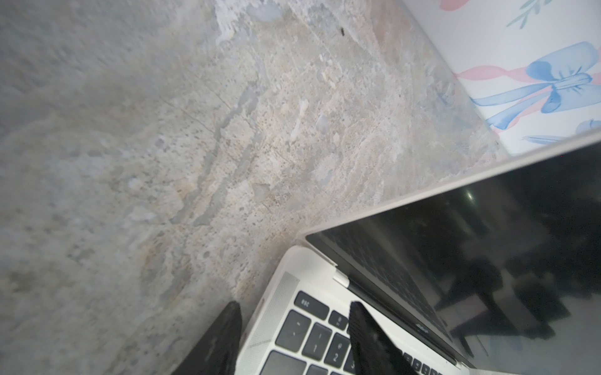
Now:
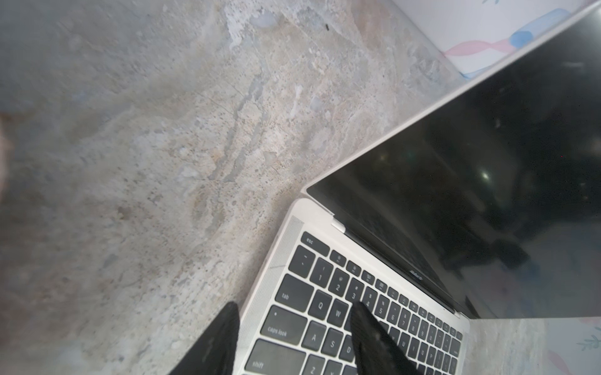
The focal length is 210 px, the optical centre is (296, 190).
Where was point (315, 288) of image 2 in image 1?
[308, 363]
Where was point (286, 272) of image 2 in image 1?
[272, 348]
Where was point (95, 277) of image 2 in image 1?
out of view
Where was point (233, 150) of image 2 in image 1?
[211, 181]
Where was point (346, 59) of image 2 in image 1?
[360, 72]
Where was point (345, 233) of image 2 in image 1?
[348, 288]
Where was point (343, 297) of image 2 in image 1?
[341, 369]
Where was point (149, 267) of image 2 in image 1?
[61, 362]
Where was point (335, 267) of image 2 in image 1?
[334, 332]
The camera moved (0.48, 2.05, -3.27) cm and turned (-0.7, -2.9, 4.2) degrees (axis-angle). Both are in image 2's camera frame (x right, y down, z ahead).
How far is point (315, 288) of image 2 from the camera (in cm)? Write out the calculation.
In image 1: (308, 363)
Lens distortion: small, but non-square pixels can throw off triangulation
Estimated depth ≈ 14.3 cm
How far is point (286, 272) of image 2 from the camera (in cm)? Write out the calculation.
In image 1: (272, 348)
Lens distortion: small, but non-square pixels can throw off triangulation
Estimated depth ≈ 13.2 cm
